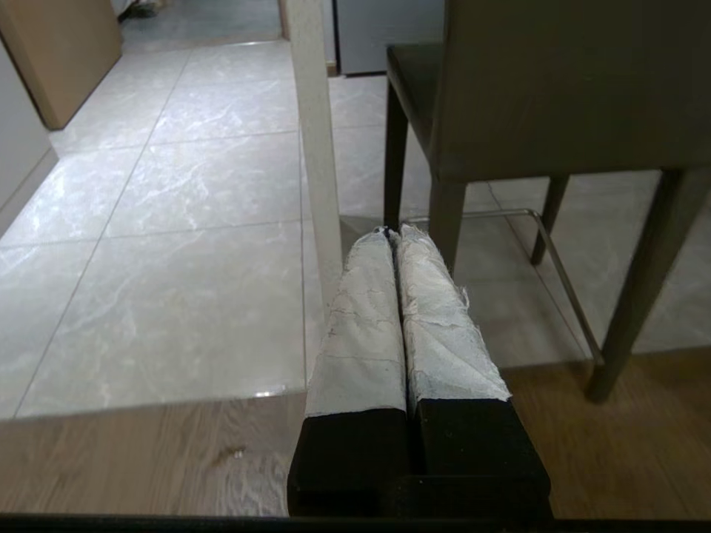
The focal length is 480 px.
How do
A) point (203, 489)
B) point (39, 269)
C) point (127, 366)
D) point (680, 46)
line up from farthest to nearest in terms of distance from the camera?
point (39, 269), point (127, 366), point (203, 489), point (680, 46)

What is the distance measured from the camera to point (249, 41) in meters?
2.815

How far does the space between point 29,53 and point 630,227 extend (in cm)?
224.5

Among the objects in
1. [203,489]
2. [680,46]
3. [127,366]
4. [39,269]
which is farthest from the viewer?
[39,269]

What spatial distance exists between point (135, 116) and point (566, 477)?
212.3 centimetres

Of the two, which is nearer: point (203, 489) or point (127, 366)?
point (203, 489)

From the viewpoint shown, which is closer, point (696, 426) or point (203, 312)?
point (696, 426)

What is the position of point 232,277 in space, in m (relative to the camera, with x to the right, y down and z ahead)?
(-0.331, 0.032, 1.298)

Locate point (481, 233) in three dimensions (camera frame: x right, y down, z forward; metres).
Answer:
(0.364, -0.094, 1.405)

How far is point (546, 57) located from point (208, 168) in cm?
144.5

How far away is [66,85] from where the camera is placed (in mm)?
2121

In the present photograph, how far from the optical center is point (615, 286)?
122.8cm

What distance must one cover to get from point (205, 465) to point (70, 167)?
4.623 ft

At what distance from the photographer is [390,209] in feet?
3.727

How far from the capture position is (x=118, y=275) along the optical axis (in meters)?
1.319

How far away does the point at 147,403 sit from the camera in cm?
101.1

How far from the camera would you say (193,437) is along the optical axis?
0.949 metres

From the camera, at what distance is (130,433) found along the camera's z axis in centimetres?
96.0

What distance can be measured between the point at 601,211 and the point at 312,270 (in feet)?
2.932

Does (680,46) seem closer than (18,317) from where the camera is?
Yes

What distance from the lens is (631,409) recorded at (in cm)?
96.7

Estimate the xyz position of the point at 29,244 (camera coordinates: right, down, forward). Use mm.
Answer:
(-992, -66, 1446)

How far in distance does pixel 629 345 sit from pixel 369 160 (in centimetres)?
112.3
